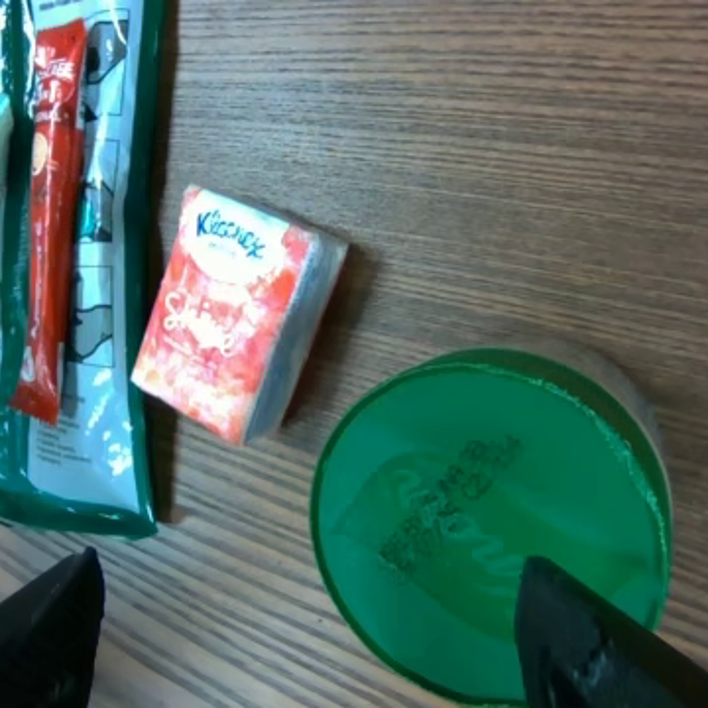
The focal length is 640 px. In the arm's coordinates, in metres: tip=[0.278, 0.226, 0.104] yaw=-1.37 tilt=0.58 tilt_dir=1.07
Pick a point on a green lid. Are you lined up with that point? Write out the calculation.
Green lid: at (492, 469)
Going straight down, the gripper lands at: (385, 521)
Gap right in the image ≈ 0.020 m
Gap up in the image ≈ 0.013 m
Image right, in the arm's axes = (cos(yaw), sin(yaw)) = (cos(-1.37), sin(-1.37)) = (0.199, -0.980)
Image up, in the arm's axes = (-sin(yaw), cos(yaw)) = (0.980, 0.199)
Move = gap right × image right + gap up × image up = 0.020 × (0.199, -0.980) + 0.013 × (0.980, 0.199) = (0.017, -0.017) m
Target = tip + move = (0.278, 0.226) + (0.017, -0.017) = (0.295, 0.209) m
Length of the move = √(0.017² + (-0.017)²) = 0.024 m
Lined up (within 0.02 m)? 0.024 ≥ 0.02, so no
